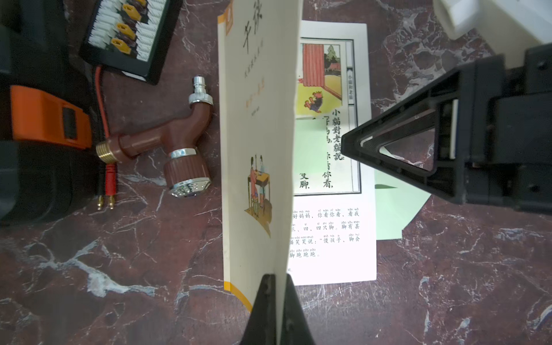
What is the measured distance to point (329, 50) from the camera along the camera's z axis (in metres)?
0.220

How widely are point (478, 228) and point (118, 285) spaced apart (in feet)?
1.289

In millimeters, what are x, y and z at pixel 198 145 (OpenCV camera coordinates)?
(-81, -26, 205)

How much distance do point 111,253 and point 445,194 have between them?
0.278 m

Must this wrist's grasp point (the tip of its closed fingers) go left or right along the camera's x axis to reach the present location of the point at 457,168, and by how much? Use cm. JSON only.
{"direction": "right", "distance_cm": 9.2}

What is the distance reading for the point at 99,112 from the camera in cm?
19.6

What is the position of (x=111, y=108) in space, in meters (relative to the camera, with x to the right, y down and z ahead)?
(-0.170, -0.061, 0.201)

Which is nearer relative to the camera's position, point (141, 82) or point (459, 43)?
point (141, 82)

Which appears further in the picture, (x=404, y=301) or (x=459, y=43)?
(x=459, y=43)

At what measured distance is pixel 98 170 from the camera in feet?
0.623

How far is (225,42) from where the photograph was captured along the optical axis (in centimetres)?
20.9

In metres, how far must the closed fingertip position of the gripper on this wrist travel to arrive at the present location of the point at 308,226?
0.117

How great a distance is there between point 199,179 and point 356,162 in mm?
162

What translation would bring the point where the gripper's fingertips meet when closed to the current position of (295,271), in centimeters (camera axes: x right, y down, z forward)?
(2.1, 4.8, 10.8)

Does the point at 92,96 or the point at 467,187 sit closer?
the point at 467,187

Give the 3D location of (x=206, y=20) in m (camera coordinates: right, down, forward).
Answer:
(-0.076, -0.155, 0.212)

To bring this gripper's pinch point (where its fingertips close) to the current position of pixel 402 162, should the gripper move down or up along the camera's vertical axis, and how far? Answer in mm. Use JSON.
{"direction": "up", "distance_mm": 56}

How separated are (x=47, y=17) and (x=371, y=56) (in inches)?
11.98

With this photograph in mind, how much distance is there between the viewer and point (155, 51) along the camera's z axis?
0.191 metres

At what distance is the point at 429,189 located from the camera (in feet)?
0.356

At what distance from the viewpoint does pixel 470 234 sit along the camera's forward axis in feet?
0.721

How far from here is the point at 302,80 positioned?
8.45 inches

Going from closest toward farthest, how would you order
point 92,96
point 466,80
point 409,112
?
point 466,80 → point 409,112 → point 92,96

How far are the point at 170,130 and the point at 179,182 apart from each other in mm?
47

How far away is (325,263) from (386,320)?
8.9 cm

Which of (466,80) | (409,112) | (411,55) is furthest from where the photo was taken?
(411,55)

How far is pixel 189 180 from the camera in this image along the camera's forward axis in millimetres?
167
